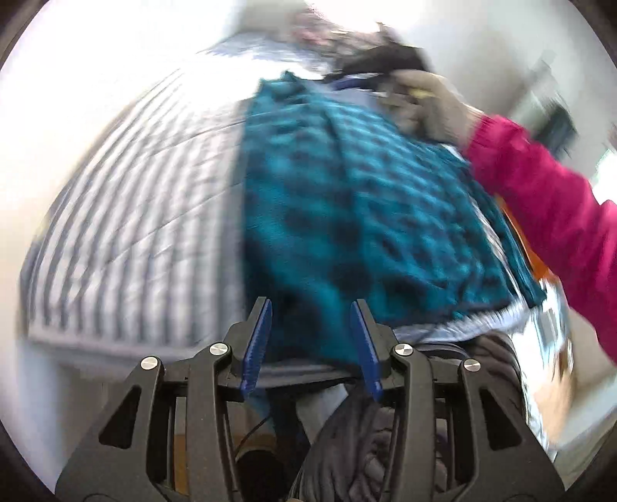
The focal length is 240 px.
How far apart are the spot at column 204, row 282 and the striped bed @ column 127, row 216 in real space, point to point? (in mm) 116 millimeters
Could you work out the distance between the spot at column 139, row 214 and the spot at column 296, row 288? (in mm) 180 millimeters
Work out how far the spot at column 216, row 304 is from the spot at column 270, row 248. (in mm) 69 millimeters
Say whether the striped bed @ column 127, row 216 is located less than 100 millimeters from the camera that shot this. No
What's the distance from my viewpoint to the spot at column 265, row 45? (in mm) 838 millimeters
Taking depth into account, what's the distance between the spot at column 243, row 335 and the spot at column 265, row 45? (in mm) 1264 millimeters
